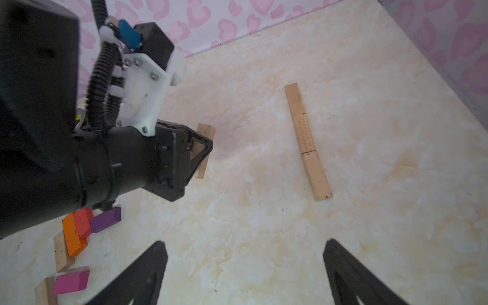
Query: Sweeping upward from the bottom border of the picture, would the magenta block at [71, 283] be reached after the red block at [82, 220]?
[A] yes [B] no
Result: B
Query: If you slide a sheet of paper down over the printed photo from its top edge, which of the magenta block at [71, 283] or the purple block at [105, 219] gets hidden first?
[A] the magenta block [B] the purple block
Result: B
